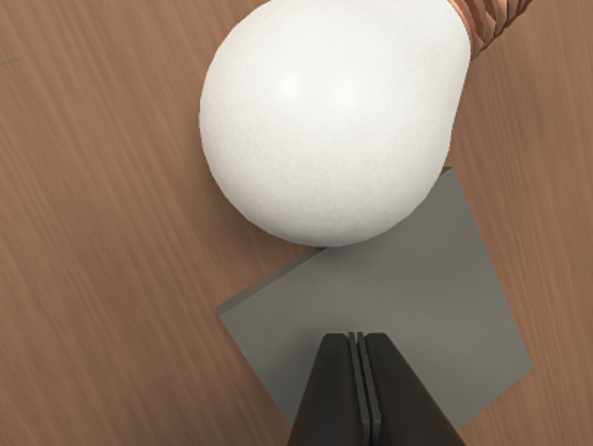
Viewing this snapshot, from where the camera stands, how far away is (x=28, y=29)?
102 mm

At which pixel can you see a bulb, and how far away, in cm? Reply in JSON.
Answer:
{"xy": [360, 85], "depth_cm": 7.2}

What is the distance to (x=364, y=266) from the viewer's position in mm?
128

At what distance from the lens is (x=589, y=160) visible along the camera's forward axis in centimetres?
15.7

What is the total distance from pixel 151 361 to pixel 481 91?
12.3cm

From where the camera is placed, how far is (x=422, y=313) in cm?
13.6

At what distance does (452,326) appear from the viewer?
0.460ft

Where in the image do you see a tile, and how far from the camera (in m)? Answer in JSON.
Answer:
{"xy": [396, 296], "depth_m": 0.132}

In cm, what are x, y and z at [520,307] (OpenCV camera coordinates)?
(7.9, 3.0, 15.7)

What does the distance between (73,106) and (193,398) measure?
0.261ft

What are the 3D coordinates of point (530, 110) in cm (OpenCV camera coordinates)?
(7.7, -3.7, 14.6)

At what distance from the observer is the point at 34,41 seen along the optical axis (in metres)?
0.103

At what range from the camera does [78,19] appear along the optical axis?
10.5 centimetres

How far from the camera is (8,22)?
0.331 feet
